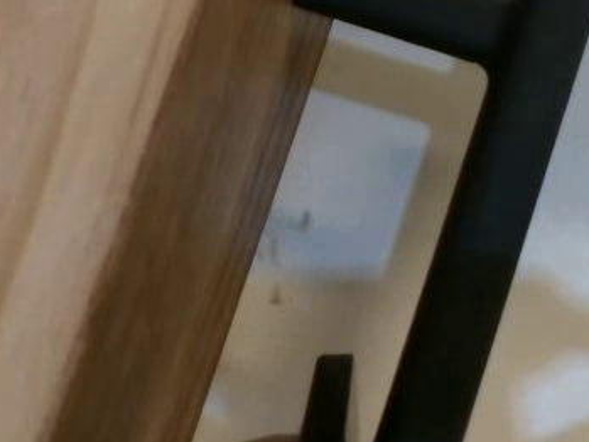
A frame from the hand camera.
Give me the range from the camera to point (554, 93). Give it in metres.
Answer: About 0.171 metres.
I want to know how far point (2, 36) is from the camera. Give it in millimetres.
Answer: Looks like 118 millimetres.
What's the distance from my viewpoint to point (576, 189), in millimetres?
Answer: 252 millimetres from the camera.
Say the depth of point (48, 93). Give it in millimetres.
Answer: Roughly 118 millimetres from the viewpoint.
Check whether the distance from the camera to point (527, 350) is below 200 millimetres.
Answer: Nope.
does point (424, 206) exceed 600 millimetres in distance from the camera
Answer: Nope.
